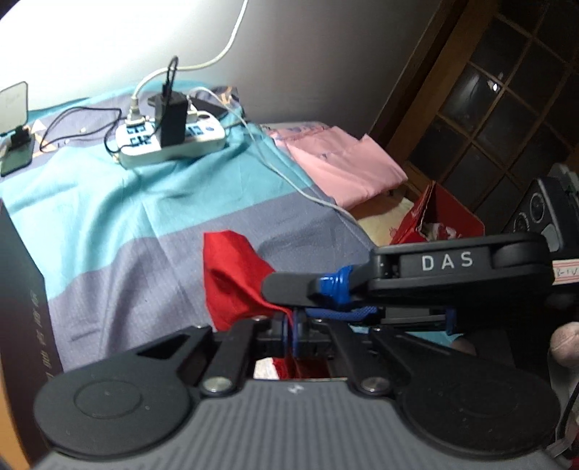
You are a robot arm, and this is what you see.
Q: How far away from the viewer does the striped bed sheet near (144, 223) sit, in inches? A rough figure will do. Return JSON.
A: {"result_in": 10}
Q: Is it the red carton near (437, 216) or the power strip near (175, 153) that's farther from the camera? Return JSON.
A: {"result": "red carton"}
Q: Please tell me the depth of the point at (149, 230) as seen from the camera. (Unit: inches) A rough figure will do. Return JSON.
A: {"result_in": 10}
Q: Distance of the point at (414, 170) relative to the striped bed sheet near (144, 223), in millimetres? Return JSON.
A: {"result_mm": 1375}
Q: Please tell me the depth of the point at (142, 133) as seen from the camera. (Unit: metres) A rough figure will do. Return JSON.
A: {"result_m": 0.32}
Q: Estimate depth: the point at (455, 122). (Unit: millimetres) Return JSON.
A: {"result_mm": 1078}
